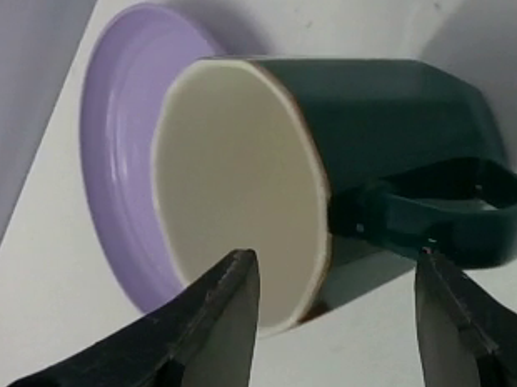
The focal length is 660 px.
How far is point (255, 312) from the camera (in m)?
0.137
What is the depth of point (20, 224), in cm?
65.5
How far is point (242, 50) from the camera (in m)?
0.357
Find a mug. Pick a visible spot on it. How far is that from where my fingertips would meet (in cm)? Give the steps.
Where the fingertips would meet: pixel (334, 262), depth ≈ 14.9 cm
Mug: pixel (316, 164), depth ≈ 16.6 cm
Ahead = object depth − fingertip depth = 16.6 − 14.9 = 1.7 cm
Right of the fingertips ≈ -0.5 cm
Down from the fingertips ≈ -2.2 cm
Distance = √(ahead² + right² + down²) = √(1.7² + (-0.5)² + (-2.2)²) = 2.8 cm
